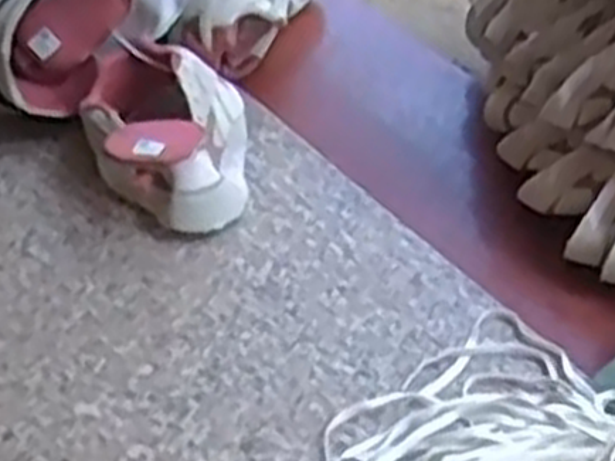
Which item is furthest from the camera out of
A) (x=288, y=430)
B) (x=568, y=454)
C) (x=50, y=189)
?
(x=50, y=189)

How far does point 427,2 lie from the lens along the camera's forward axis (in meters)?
1.461

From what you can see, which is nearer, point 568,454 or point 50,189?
point 568,454

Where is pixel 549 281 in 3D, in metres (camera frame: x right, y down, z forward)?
(0.243, 0.052, 1.115)

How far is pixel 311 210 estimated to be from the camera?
117.3 cm

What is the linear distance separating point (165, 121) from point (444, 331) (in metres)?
0.360

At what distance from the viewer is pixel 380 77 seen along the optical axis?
138.1cm

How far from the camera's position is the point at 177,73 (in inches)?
47.77

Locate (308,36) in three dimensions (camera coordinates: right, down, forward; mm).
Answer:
(1, -256, 1467)

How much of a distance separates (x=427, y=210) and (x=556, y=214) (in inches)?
7.78

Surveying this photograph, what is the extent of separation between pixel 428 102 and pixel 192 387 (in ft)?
1.570

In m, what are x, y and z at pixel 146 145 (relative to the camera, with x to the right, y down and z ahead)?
(-0.156, -0.084, 1.120)

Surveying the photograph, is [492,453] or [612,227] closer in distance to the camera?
[492,453]

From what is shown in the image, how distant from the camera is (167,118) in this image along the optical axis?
3.812 feet

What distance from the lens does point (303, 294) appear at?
1097mm

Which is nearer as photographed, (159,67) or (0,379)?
(0,379)

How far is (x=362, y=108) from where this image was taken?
1.384m

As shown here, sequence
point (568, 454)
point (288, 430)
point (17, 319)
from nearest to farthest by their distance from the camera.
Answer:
point (568, 454) → point (288, 430) → point (17, 319)

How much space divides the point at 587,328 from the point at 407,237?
20.0 centimetres

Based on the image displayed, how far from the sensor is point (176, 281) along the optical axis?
1126 mm

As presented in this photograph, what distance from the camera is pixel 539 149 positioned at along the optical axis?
1115mm

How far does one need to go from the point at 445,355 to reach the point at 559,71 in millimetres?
295

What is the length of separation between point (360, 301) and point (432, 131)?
30.3cm
